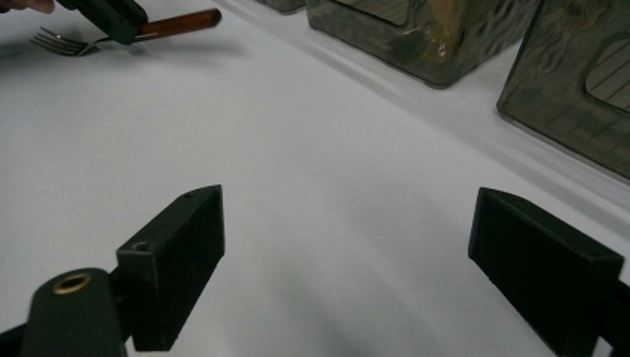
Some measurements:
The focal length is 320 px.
Would you say the fork at x=180, y=24 sits under 20 inches away from the camera? Answer yes or no.
yes
From this vantage point, how far off is the spot at x=242, y=255?
roughly 6.0 inches
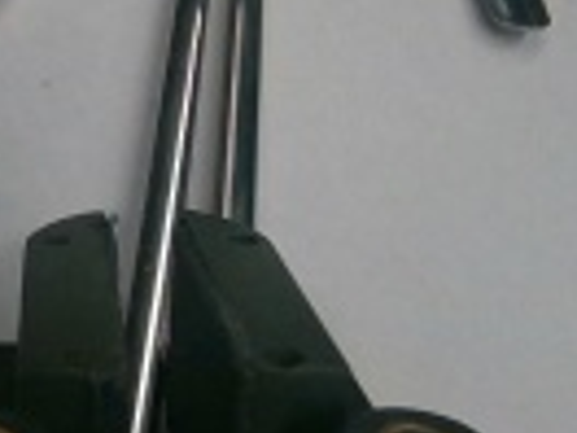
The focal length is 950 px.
Would you say the spot at x=439, y=28 sits under 20 inches away from the camera? Answer yes or no.
yes
From this vantage point, how far off is the spot at x=19, y=85?
roughly 5.1 inches
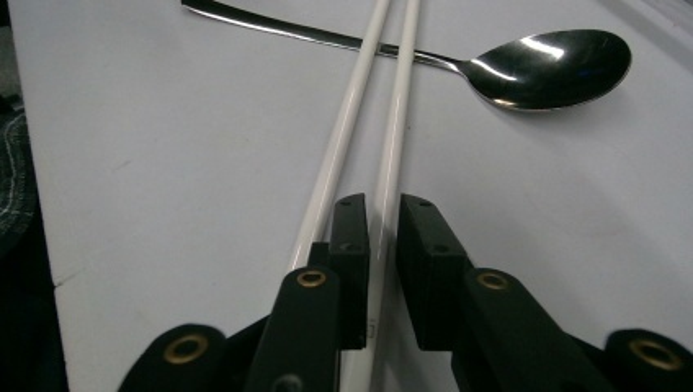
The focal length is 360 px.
Would you say the spot at x=466, y=23 sits under 2 inches away from the camera? Answer yes or no.
no
From this vantage point, how far off is the spoon at x=554, y=69?
roughly 4.7 inches
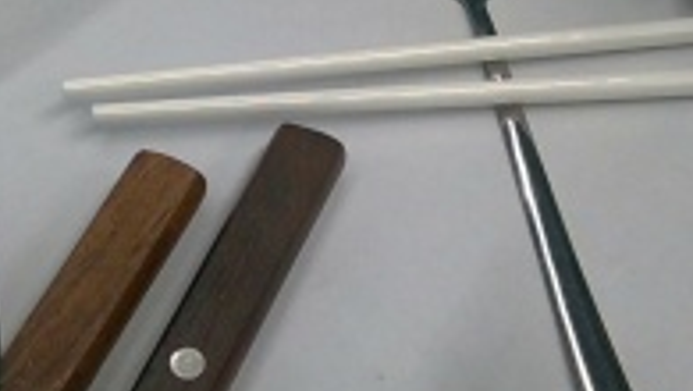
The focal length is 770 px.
Would you say the chopsticks at x=414, y=97 sits under 4 inches away from the camera? Answer yes or no.
no
From this vantage point, how far off is the spot at x=207, y=264?
roughly 5.7 inches
